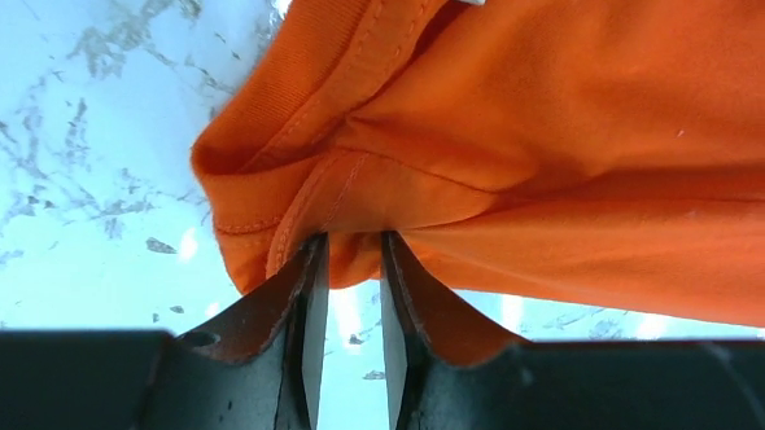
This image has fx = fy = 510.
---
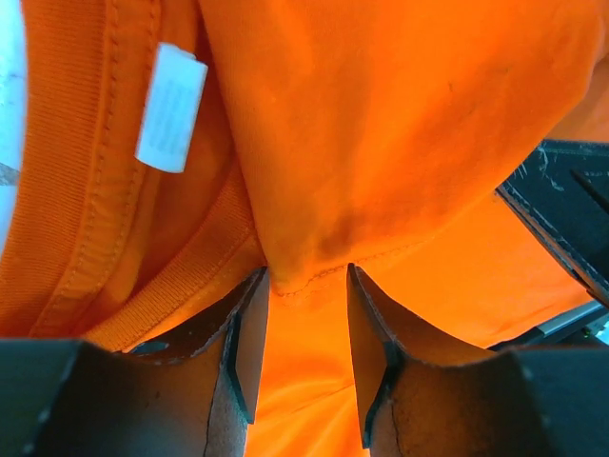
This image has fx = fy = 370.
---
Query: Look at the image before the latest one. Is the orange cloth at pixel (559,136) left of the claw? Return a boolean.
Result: False
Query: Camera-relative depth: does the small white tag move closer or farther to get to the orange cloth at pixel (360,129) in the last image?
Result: Farther.
